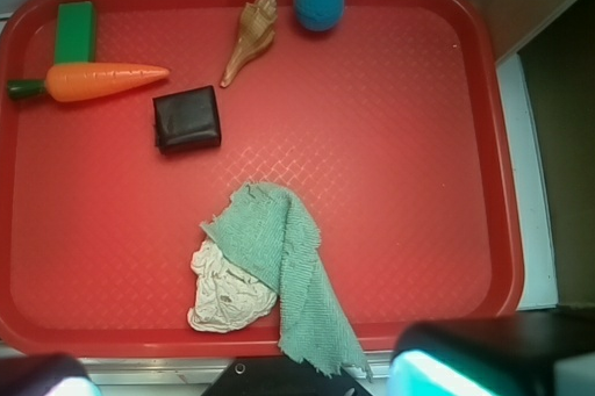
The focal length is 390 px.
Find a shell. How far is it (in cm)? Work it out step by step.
Location: (250, 36)
Endpoints: (237, 36), (268, 45)
Apparent span = √((268 − 237)² + (45 − 36)²) = 32 px
Physical span ≈ 2.5 cm
Depth = focal length × physical span / apparent span = 390 × 2.5 / 32 = 30.5 cm
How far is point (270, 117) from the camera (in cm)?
29.6
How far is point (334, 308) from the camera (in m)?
0.260
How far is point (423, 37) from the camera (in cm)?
31.1
